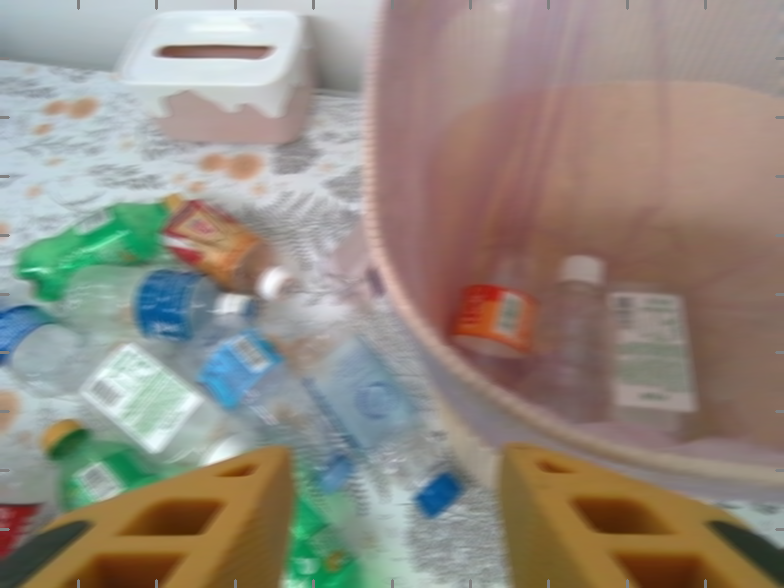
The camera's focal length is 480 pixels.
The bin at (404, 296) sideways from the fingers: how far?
0.2 centimeters right
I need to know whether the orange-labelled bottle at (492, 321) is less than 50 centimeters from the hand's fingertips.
yes
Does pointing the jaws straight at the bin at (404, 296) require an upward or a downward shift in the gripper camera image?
up
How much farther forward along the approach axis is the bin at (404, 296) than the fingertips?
3.2 centimeters
